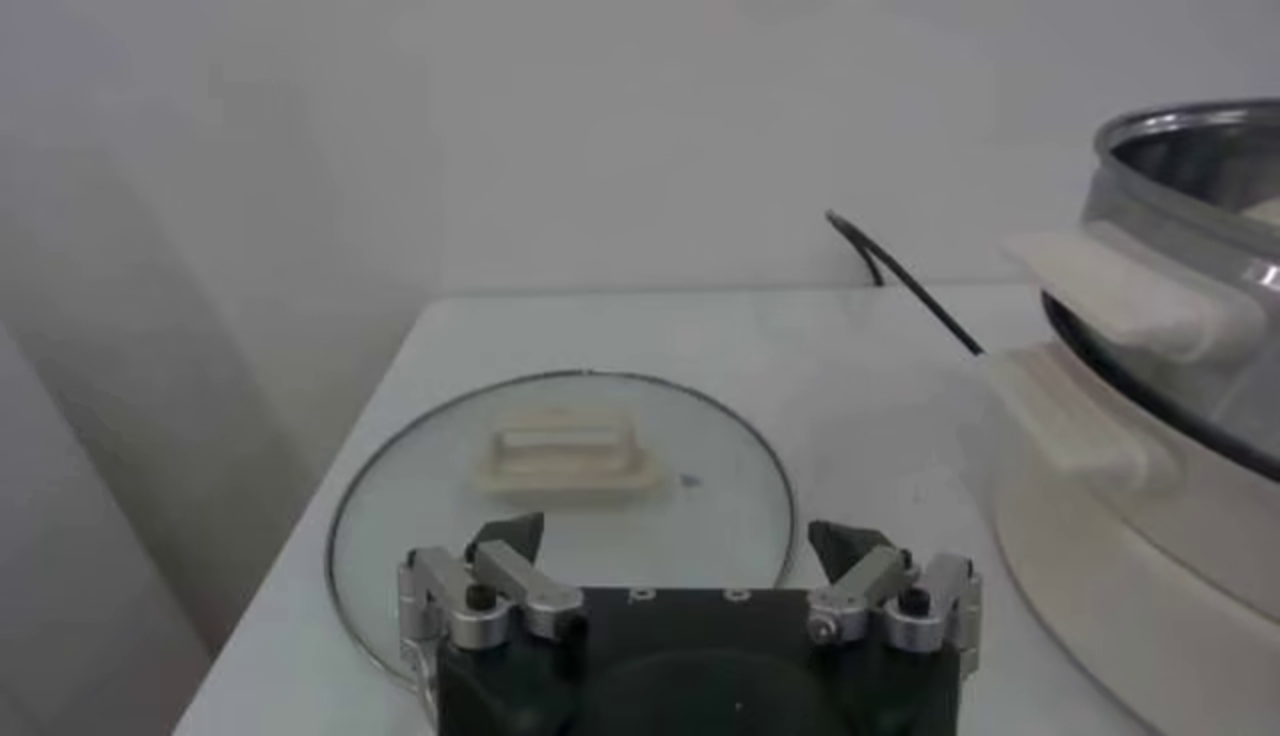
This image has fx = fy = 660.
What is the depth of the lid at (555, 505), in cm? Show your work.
Physical span: about 28.1 cm
Edges: (326, 565), (771, 449)
Apparent span = sqrt((771 - 326)^2 + (565 - 449)^2) = 460 px
Depth = focal length * physical span / apparent span = 660 * 28.1 / 460 = 40.3 cm
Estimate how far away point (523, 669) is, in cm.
13.5
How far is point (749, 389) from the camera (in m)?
0.511
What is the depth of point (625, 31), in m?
0.523
